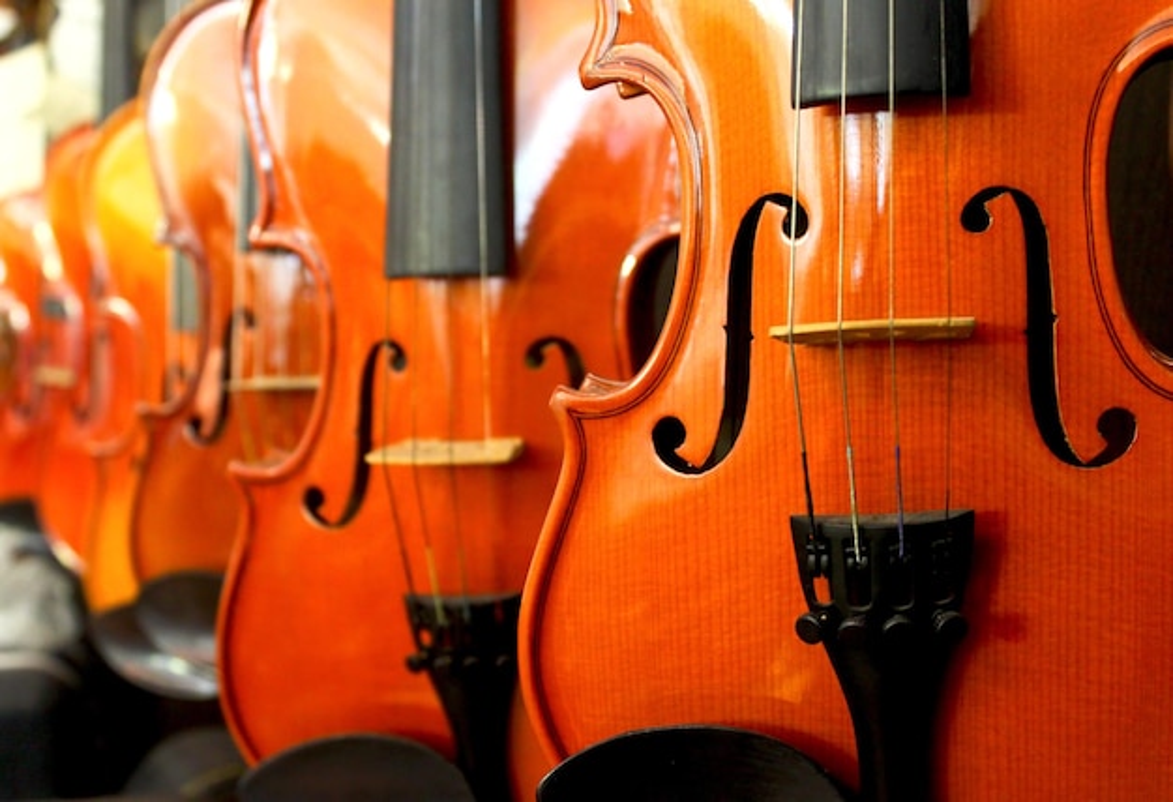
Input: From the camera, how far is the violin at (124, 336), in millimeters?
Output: Roughly 869 millimeters.
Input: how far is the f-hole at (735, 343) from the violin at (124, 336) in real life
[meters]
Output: Roughly 0.43 meters in a straight line.
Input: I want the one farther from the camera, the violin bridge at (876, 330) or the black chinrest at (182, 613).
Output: The black chinrest is farther.
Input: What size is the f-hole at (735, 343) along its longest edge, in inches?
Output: close to 3 inches
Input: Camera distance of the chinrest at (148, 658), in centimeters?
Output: About 77 centimeters from the camera.
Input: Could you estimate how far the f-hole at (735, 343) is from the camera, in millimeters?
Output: Approximately 513 millimeters.
